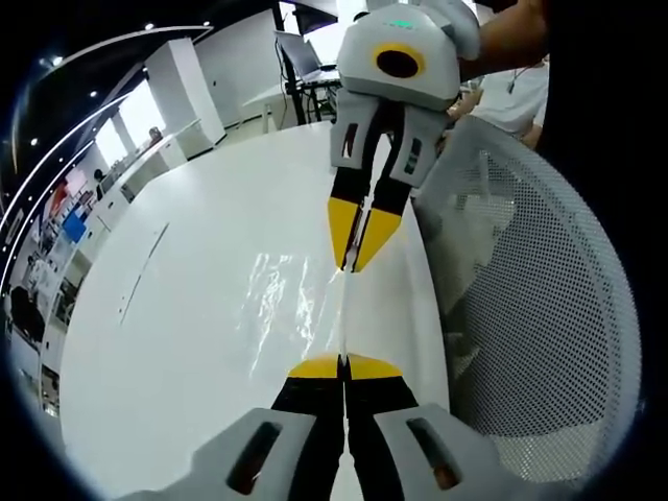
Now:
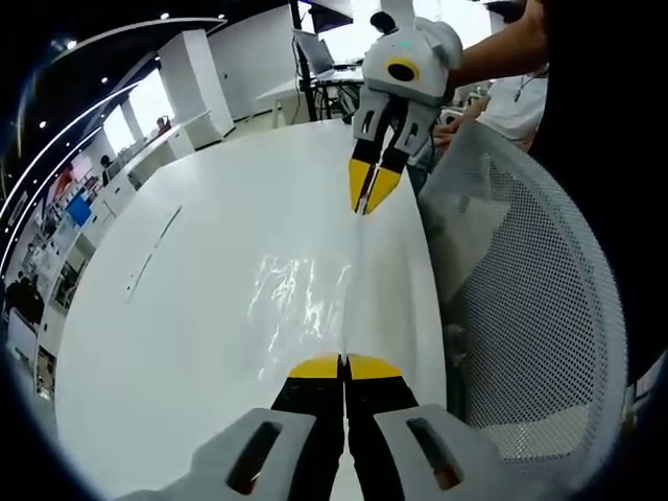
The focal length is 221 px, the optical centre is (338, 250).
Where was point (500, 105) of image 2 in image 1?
[494, 98]
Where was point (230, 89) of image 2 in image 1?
[219, 96]
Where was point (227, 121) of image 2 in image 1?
[217, 129]
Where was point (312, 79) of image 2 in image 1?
[298, 81]
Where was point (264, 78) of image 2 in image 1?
[252, 83]
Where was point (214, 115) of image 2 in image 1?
[205, 123]
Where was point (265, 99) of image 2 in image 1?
[254, 104]
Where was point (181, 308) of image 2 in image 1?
[175, 328]
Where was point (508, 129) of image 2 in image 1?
[504, 123]
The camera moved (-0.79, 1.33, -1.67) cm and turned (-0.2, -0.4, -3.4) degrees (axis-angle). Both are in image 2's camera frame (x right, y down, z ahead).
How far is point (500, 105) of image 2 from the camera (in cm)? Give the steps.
In image 1: (494, 98)
Lens distortion: too large to triangulate
Depth by eye ≈ 59.5 cm
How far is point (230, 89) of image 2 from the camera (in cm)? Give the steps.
In image 1: (219, 96)
Lens distortion: too large to triangulate
Depth by eye ≈ 344.8 cm
